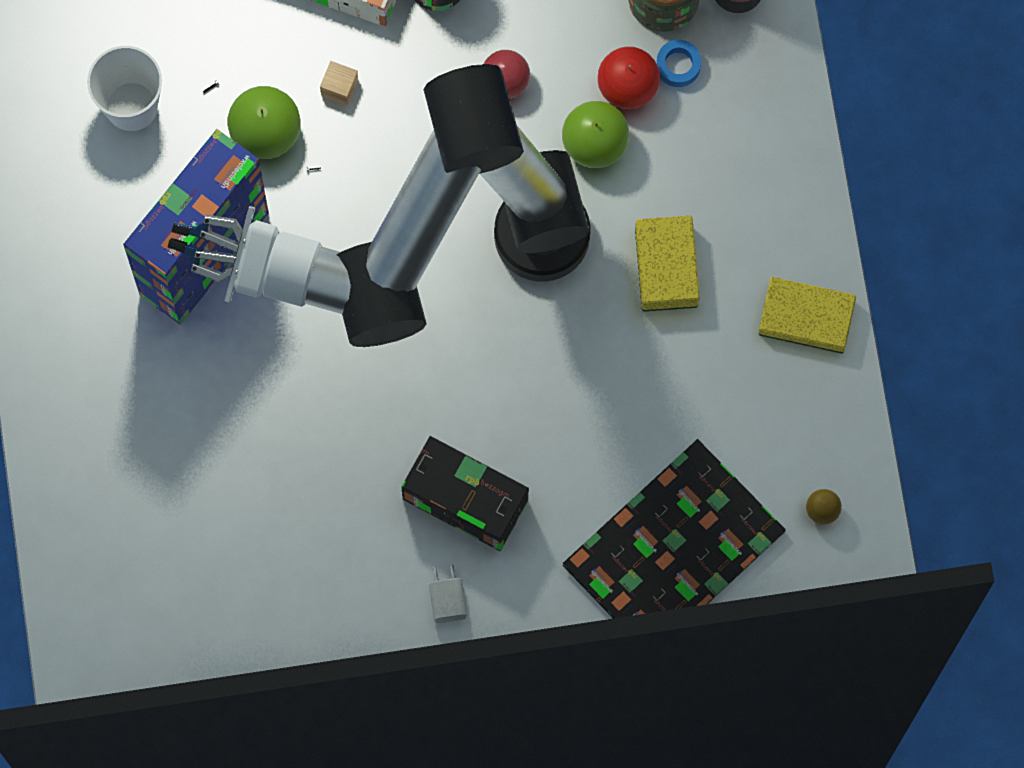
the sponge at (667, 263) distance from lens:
4.8 m
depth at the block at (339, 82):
4.8 m
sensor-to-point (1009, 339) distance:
5.8 m
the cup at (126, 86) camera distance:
4.9 m
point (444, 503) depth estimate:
4.7 m
